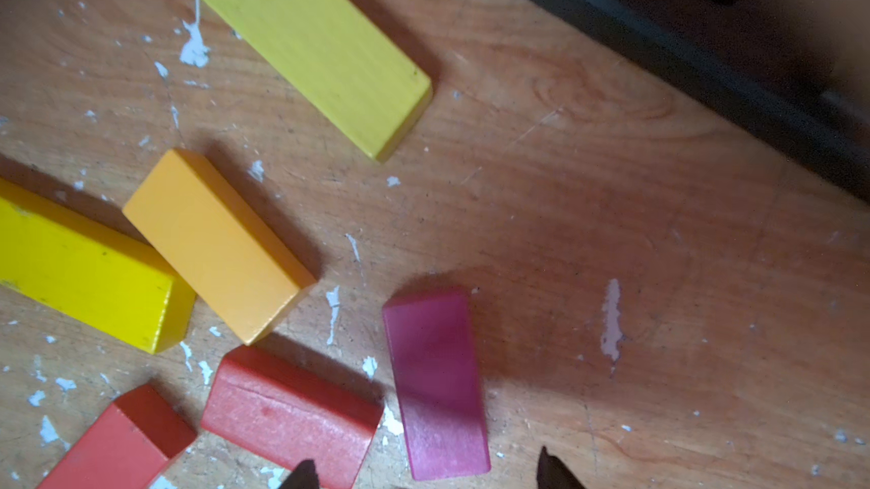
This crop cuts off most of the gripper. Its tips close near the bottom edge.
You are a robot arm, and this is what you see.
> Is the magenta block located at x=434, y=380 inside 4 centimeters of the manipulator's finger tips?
Yes.
